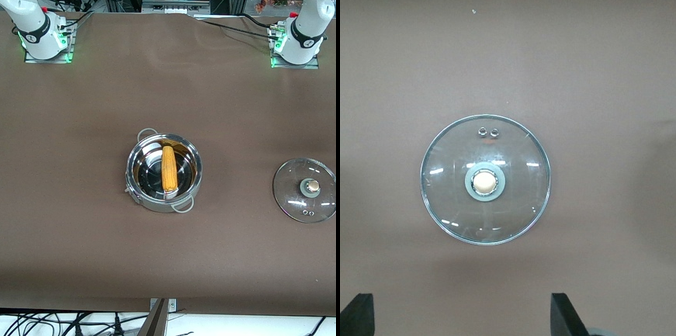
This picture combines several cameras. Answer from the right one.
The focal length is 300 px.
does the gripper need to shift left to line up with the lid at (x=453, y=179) Yes.
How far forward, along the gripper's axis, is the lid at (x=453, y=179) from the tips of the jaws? 15.5 in.
